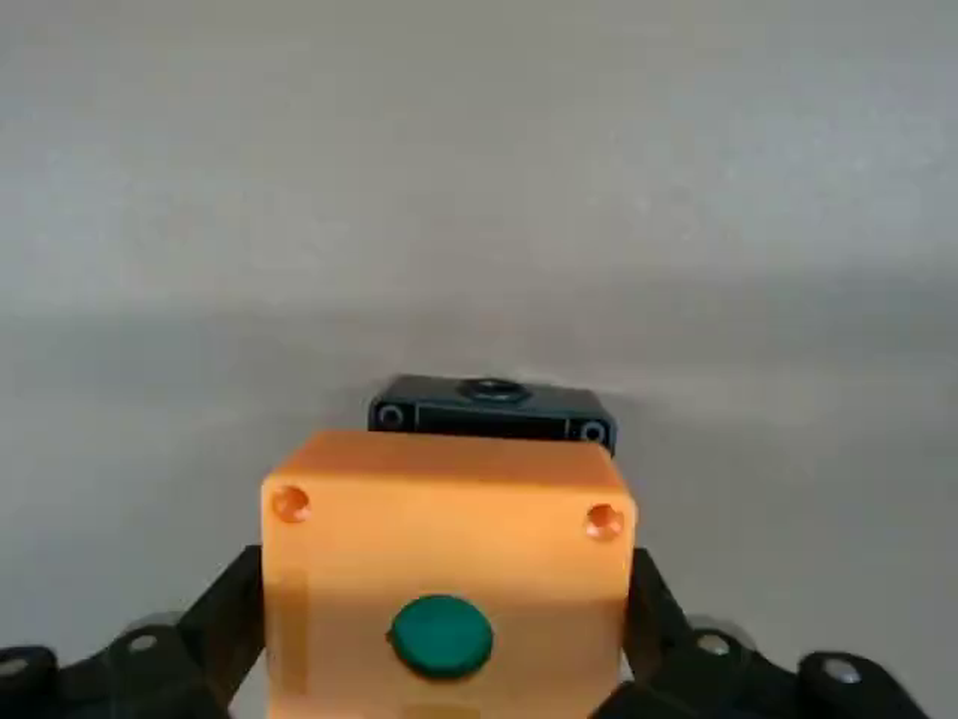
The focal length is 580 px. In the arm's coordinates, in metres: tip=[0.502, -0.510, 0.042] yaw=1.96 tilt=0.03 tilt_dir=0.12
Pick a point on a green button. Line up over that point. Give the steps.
Green button: at (440, 631)
Where the gripper would land: (450, 556)
Gap right in the image: about 0.002 m
Gap up in the image: about 0.004 m
Image right, in the arm's axes = (cos(yaw), sin(yaw)) = (cos(1.96), sin(1.96)) = (-0.379, 0.925)
Image up, in the arm's axes = (-sin(yaw), cos(yaw)) = (-0.925, -0.379)
Move = gap right * image right + gap up * image up = 0.002 * (-0.379, 0.925) + 0.004 * (-0.925, -0.379) = (-0.004, 0.000) m
New position = tip + move = (0.502, -0.510) + (-0.004, 0.000) = (0.498, -0.510) m
Length of the move = sqrt((-0.004)^2 + 0.000^2) = 0.004 m
Lined up before moving (within 0.02 m)? 0.004 < 0.02, so yes
